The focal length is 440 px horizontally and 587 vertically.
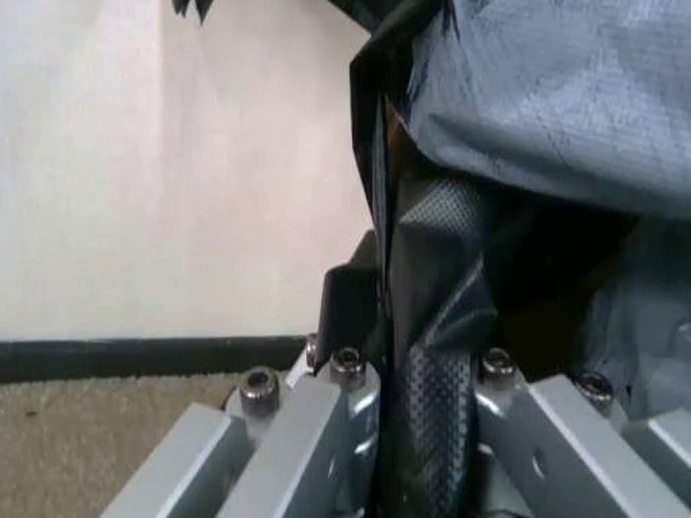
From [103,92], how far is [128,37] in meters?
0.04

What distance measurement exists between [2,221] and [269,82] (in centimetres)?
24.8

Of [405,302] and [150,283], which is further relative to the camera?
[150,283]

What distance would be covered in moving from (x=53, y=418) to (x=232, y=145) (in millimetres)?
314

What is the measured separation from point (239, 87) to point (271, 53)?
35 mm

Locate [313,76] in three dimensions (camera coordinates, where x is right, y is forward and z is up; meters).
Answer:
(-0.027, 0.385, 0.120)

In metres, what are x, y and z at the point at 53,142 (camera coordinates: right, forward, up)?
(-0.234, 0.355, 0.070)

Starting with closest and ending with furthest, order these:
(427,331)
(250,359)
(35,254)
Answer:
1. (427,331)
2. (35,254)
3. (250,359)

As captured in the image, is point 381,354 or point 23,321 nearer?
point 381,354

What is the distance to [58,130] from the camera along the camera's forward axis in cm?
35.0

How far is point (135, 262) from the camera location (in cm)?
45.1

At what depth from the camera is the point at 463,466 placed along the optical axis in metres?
0.09

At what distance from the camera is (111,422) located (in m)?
0.51

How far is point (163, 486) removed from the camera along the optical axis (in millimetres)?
67

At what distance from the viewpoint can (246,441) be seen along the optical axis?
8.2cm

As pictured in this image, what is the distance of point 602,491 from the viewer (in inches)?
2.45

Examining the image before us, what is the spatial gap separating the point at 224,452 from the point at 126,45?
12.65 inches

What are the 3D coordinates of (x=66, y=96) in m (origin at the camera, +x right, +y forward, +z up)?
(-0.211, 0.336, 0.093)

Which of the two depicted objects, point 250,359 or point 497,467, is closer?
point 497,467

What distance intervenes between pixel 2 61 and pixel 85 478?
32.5 centimetres

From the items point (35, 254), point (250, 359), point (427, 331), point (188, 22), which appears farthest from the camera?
point (250, 359)

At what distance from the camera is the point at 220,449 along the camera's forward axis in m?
0.08

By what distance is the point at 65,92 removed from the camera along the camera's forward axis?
33.4 cm
